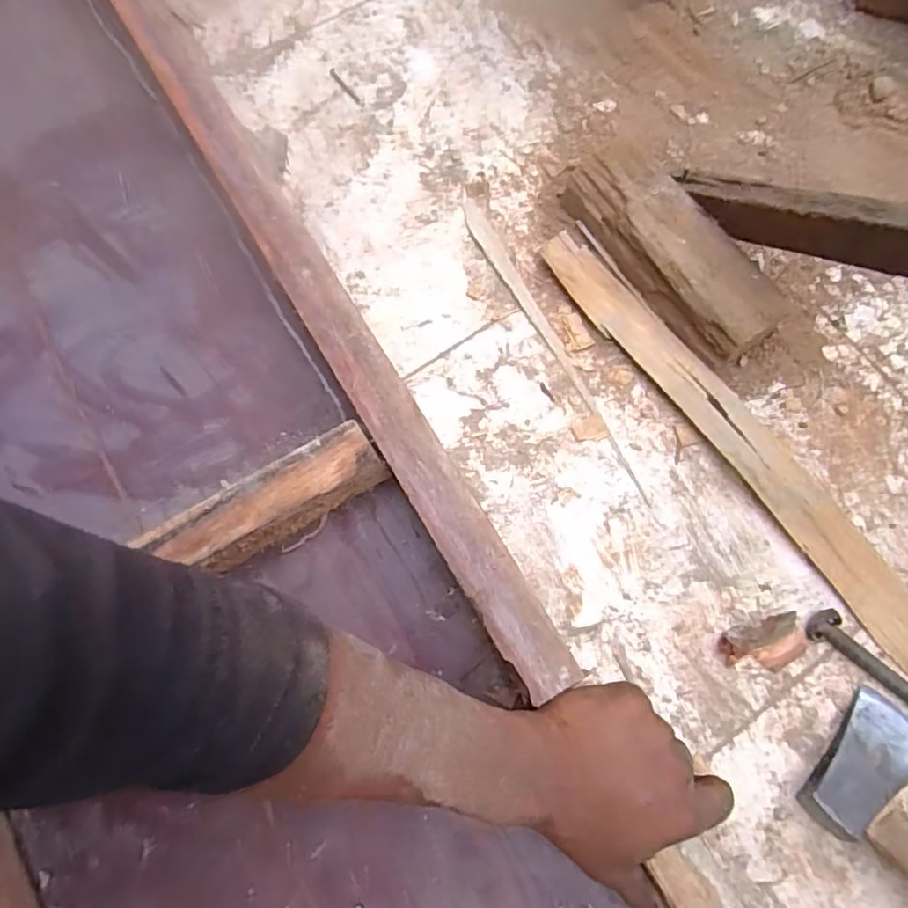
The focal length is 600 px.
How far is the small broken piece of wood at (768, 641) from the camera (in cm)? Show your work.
Edge pixels: (724, 658), (805, 634)
Physical size ~ 6.9 cm
Size in the image = sqrt((805 - 724)**2 + (658 - 634)**2) = 84 px
Depth = focal length * physical size / size in the image = 600 * 6.9 / 84 = 49.3 cm
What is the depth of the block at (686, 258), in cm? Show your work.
Edge pixels: (580, 162), (761, 341)
Physical size ~ 23.7 cm
Size in the image = sqrt((761 - 580)**2 + (341 - 162)**2) = 255 px
Depth = focal length * physical size / size in the image = 600 * 23.7 / 255 = 55.8 cm
